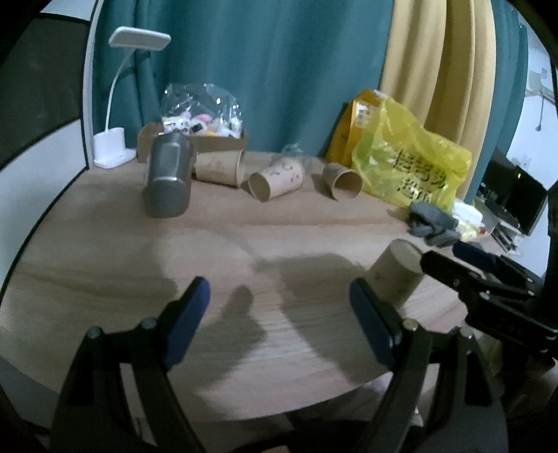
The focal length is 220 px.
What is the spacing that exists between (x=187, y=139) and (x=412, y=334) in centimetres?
40.8

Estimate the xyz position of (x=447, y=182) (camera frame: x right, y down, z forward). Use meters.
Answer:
(0.437, -0.113, 0.410)

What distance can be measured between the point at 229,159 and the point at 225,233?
0.478 ft

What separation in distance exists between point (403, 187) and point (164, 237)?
523 millimetres

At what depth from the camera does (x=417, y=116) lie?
23.92 inches

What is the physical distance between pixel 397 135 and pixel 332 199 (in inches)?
9.65

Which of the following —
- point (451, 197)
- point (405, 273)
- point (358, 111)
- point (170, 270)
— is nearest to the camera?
point (405, 273)

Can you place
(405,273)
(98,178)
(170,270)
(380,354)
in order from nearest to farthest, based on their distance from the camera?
1. (380,354)
2. (405,273)
3. (170,270)
4. (98,178)

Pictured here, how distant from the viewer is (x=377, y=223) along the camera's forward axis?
39.6 centimetres

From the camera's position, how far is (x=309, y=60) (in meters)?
0.444

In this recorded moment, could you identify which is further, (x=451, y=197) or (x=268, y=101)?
(x=268, y=101)

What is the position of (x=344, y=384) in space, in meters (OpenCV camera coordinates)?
(0.062, 0.145, 0.151)

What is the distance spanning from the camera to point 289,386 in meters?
0.146

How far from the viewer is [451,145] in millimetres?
359

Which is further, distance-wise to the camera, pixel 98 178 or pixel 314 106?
pixel 314 106

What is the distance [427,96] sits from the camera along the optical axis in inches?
21.34

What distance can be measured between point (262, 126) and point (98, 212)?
0.482 meters

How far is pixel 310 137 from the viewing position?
603 millimetres

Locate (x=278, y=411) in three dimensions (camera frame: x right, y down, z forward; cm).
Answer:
(0.2, 14.9, 12.5)

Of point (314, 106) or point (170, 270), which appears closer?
point (170, 270)

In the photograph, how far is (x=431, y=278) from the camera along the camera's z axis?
29.1 cm

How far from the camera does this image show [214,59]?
390 millimetres

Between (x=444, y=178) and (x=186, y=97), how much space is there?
0.667 m
